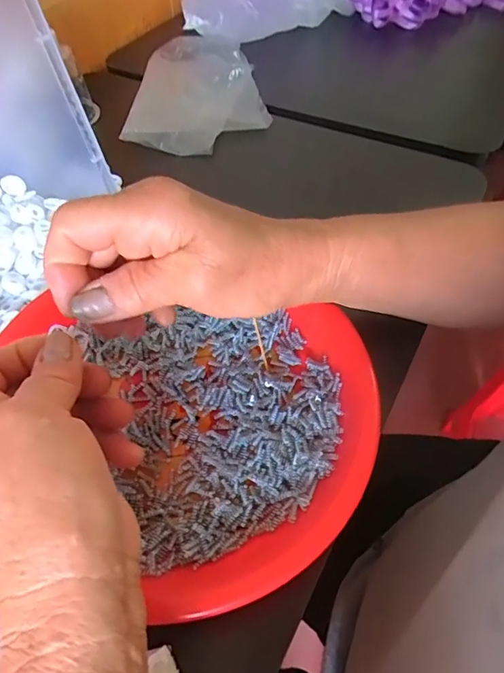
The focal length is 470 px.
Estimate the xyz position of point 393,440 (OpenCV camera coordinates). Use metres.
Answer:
(0.144, 0.106, 0.483)

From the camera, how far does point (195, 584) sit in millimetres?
223

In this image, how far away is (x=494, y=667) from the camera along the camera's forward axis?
18.6 cm

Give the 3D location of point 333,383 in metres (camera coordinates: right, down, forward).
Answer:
(0.050, 0.029, 0.291)

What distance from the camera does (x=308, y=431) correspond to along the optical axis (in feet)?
0.90

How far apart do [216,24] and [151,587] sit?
607mm

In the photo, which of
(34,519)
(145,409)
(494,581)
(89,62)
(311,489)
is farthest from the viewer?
(89,62)

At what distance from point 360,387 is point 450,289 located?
82 mm

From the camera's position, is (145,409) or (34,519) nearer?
(34,519)

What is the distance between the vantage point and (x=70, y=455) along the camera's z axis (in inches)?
6.61

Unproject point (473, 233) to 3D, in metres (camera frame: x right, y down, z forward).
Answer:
(0.132, -0.062, 0.283)

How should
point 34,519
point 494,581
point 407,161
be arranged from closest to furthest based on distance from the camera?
point 34,519 < point 494,581 < point 407,161

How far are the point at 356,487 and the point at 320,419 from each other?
46 millimetres

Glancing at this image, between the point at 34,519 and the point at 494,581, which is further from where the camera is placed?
the point at 494,581

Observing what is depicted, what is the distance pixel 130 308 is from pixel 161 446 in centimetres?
9.2

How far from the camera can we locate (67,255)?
214 mm

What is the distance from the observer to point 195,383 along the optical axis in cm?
29.6

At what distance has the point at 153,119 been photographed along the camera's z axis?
1.591 ft

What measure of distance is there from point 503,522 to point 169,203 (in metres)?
0.22

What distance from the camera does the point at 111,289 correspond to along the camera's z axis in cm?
22.2

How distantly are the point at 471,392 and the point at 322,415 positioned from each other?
3.216ft

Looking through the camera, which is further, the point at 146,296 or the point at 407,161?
the point at 407,161

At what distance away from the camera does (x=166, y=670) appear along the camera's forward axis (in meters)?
0.20
